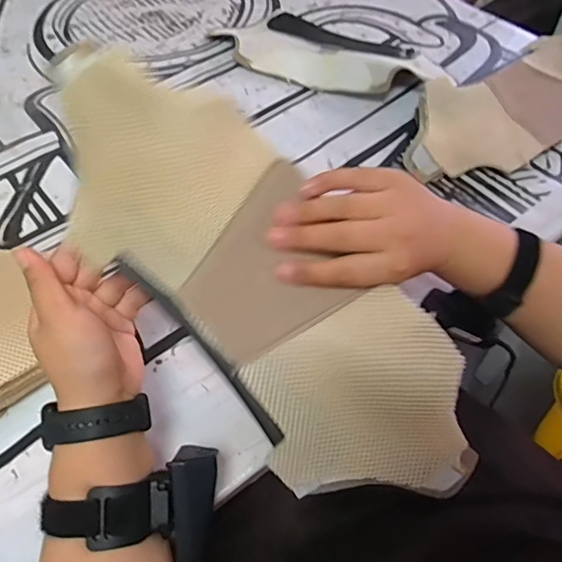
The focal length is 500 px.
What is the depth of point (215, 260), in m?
0.32
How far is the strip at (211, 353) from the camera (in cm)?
33.0
